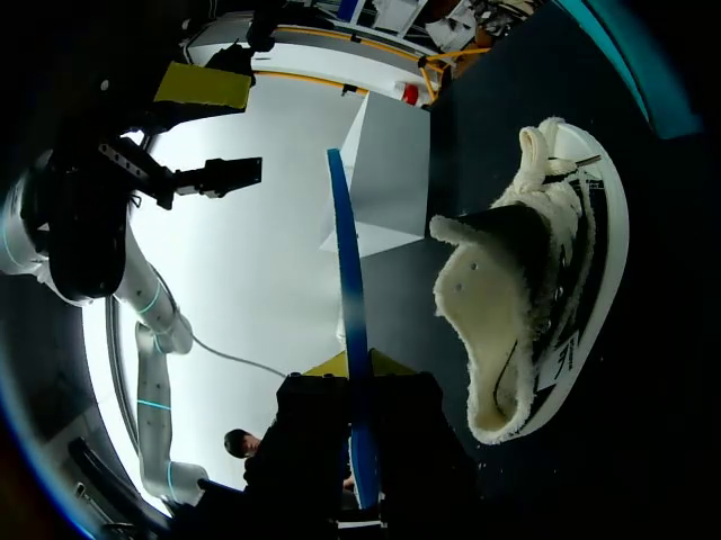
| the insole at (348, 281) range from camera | 0.10 metres |
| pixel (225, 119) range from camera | 1.36 metres |
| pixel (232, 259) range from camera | 1.41 metres |
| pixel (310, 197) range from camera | 1.55 metres |
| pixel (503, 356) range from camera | 0.15 metres |
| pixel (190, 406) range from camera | 1.24 metres |
